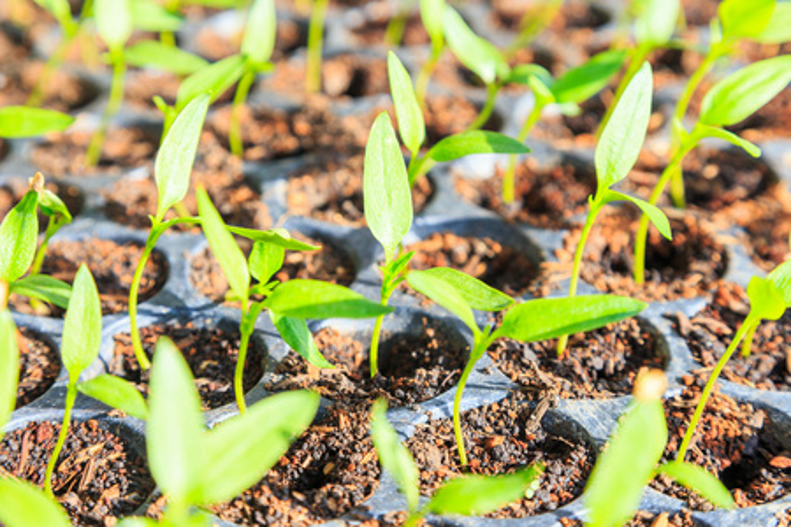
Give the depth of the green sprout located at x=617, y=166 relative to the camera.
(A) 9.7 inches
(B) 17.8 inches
(A) 9.7 inches
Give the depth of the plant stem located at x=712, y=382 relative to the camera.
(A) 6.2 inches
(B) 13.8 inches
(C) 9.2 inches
(C) 9.2 inches
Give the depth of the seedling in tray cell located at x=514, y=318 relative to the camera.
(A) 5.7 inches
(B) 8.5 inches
(B) 8.5 inches
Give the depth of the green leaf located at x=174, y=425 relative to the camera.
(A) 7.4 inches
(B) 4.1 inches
(A) 7.4 inches
